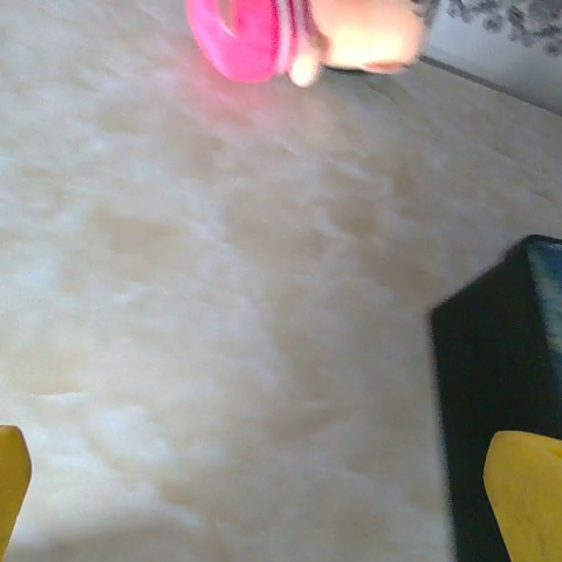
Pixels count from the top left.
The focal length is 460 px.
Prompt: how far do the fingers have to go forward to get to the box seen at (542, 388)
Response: 9.0cm

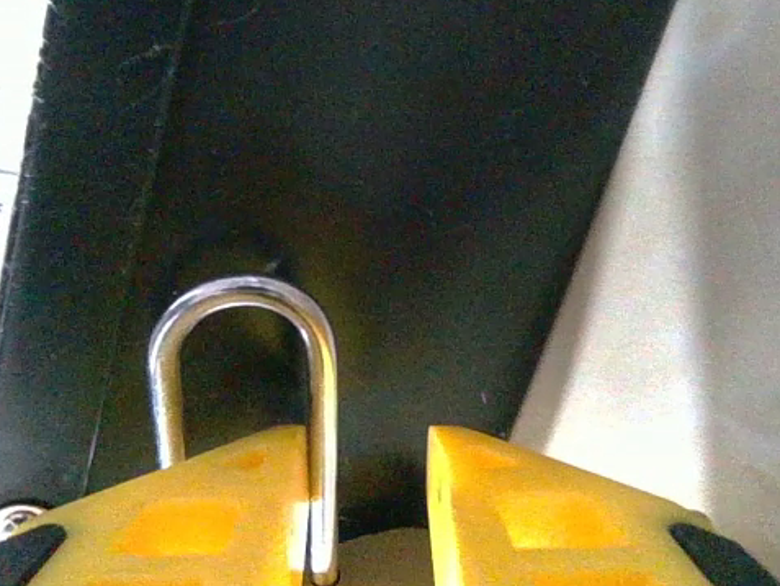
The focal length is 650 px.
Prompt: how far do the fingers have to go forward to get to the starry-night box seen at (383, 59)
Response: 1.6cm

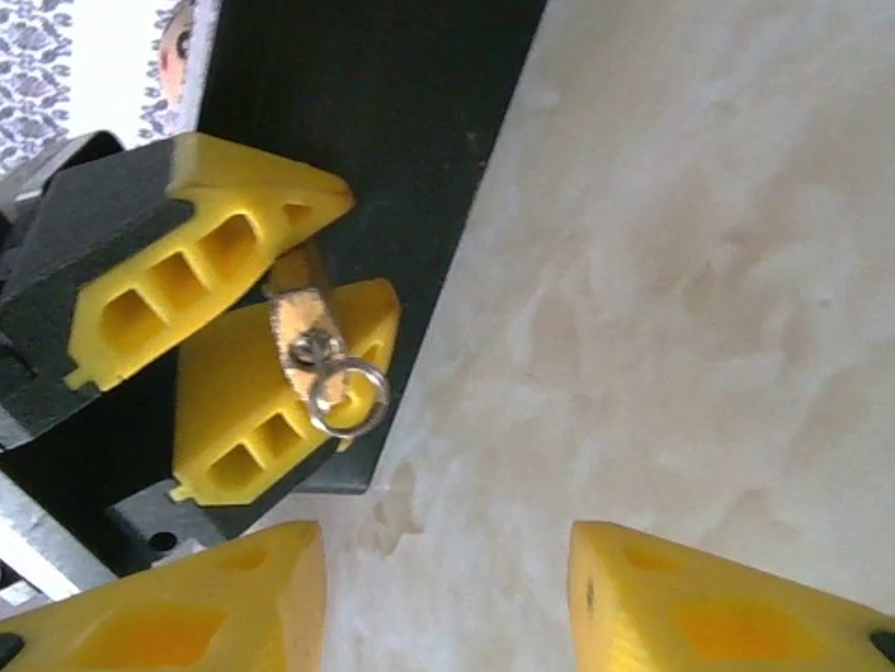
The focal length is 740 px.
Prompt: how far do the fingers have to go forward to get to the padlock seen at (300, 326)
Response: 5.4cm

